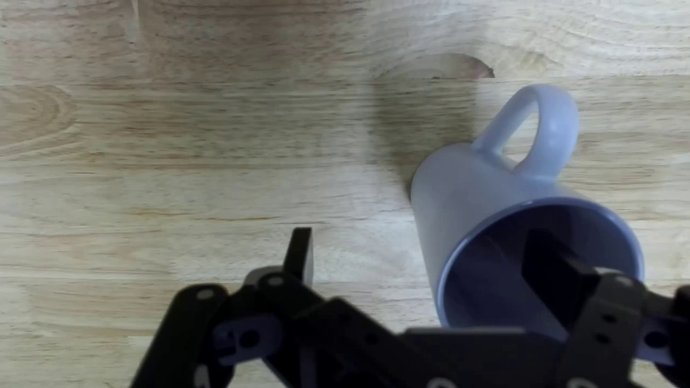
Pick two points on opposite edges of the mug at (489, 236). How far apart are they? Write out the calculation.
True size ≈ 7.1 cm
Edges: (425, 266), (581, 195)
Size in pixels = √((581 - 425)² + (266 - 195)²) = 171 px
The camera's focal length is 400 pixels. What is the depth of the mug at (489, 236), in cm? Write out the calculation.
Distance = focal length · true size / size in pixels = 400 · 7.1 / 171 = 16.6 cm
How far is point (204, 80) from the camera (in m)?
0.258
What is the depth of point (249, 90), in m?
0.260
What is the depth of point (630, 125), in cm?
26.7
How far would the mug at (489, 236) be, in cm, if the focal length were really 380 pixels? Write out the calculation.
Distance = focal length · true size / size in pixels = 380 · 7.1 / 171 = 15.8 cm
